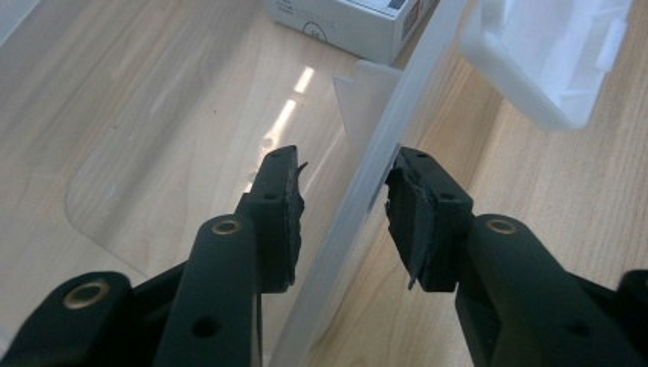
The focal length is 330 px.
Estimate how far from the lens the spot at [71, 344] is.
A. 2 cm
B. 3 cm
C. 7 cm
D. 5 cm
D
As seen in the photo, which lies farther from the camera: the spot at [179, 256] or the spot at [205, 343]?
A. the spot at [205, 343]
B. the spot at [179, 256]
B
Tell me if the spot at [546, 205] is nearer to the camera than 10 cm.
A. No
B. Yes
A
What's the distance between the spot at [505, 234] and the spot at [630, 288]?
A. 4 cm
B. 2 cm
B
